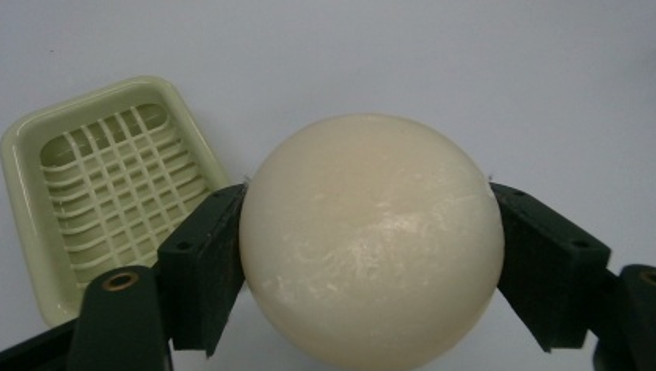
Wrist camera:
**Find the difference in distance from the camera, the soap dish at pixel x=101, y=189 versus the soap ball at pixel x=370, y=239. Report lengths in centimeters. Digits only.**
10.9

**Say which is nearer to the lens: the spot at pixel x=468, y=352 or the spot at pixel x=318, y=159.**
spot at pixel x=318, y=159

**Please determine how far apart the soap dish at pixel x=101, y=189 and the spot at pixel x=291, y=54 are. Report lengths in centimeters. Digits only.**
15.4

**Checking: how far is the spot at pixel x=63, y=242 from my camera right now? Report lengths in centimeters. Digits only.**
15.2

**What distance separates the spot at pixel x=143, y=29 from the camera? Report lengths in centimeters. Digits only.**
25.5

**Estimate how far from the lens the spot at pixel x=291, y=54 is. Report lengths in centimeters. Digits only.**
25.1

